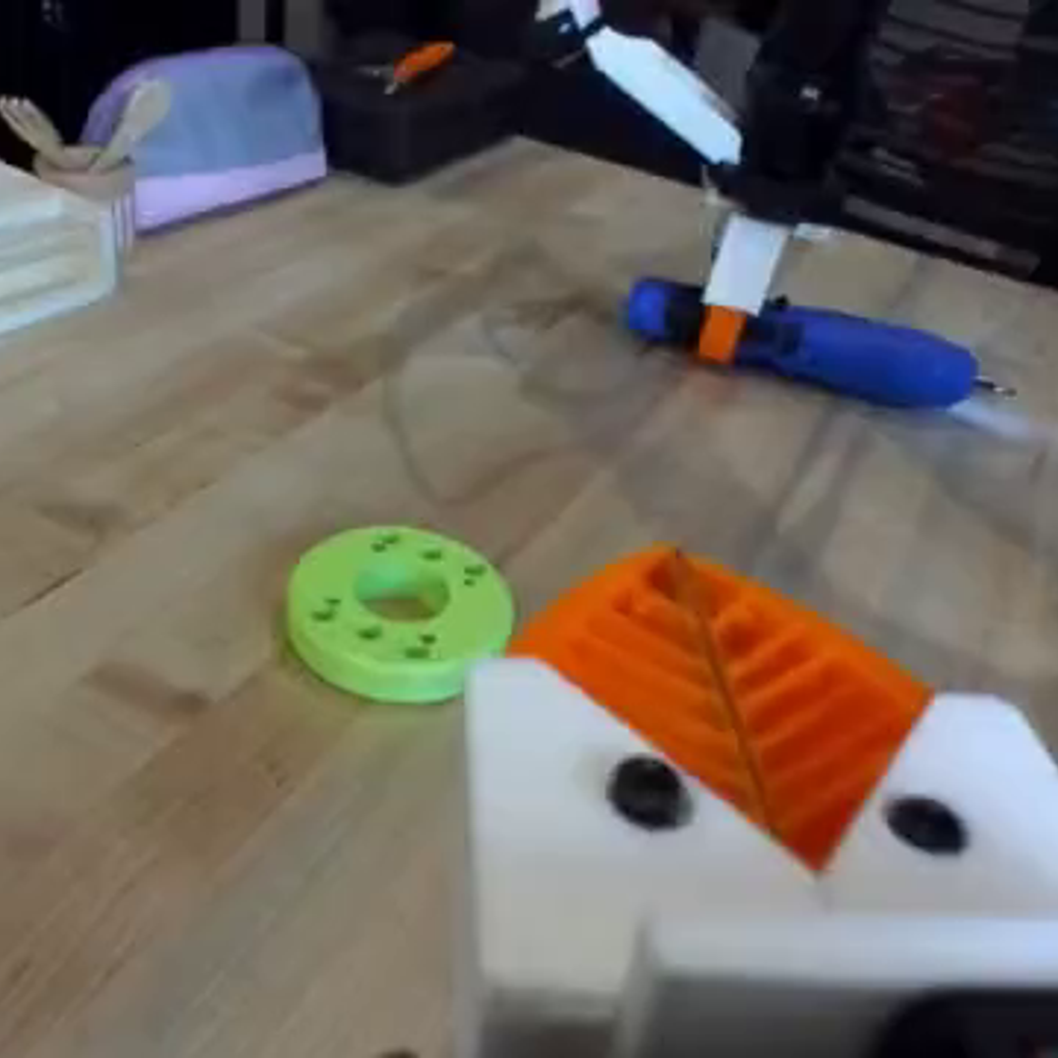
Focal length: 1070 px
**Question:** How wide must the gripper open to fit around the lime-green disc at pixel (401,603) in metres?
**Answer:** 0.088 m.

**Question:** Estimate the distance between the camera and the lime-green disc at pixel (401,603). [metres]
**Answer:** 0.439 m.

